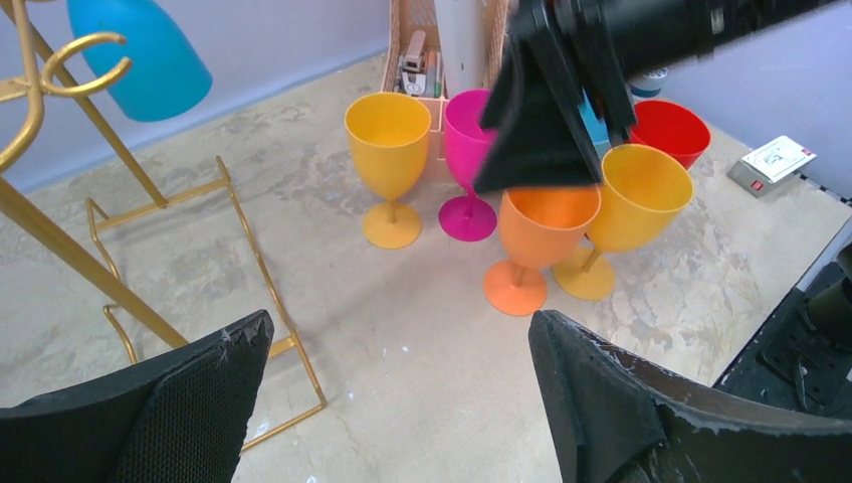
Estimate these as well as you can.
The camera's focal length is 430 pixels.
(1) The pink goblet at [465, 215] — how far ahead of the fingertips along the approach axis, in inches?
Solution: 12.6 inches.
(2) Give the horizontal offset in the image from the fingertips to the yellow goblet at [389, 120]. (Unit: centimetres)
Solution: 3.7 centimetres left.
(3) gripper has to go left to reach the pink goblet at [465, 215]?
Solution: No.
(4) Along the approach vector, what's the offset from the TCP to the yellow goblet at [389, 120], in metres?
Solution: 0.322 metres.
